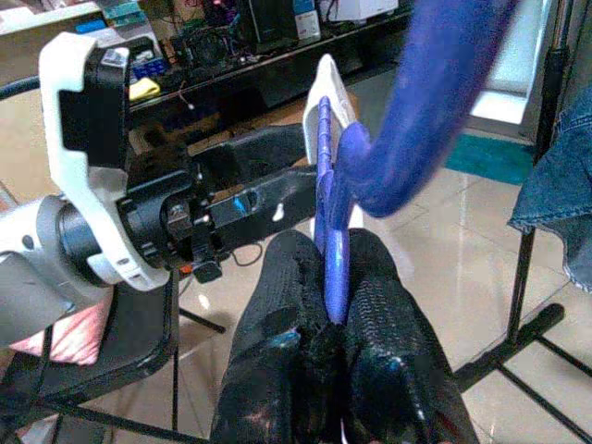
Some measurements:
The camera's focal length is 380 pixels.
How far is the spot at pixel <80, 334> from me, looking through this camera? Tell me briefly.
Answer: I'd say 77.0 cm.
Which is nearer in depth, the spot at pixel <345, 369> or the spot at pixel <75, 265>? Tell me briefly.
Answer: The closer one is the spot at pixel <345, 369>.
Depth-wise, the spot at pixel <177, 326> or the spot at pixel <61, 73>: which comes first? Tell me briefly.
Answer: The spot at pixel <61, 73> is in front.
